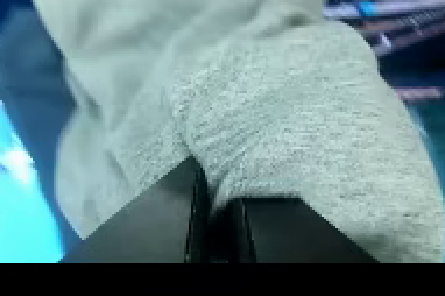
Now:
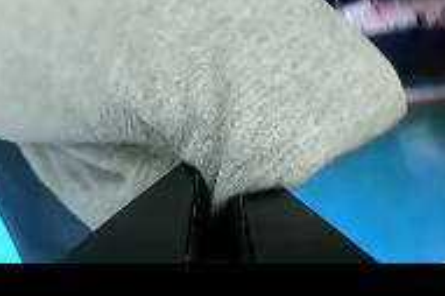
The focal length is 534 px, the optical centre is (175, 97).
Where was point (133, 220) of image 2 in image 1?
on the gripper
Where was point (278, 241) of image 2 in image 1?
on the gripper
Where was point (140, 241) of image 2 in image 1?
on the gripper
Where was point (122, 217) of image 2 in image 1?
on the gripper
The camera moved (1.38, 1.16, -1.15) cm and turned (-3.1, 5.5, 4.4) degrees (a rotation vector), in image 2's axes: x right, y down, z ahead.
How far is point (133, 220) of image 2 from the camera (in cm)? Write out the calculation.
Match in image 1: it moves with the camera, so can't triangulate
Depth by eye ≈ 12.2 cm
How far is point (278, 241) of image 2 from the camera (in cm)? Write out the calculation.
Match in image 1: it moves with the camera, so can't triangulate
Depth by eye ≈ 11.7 cm
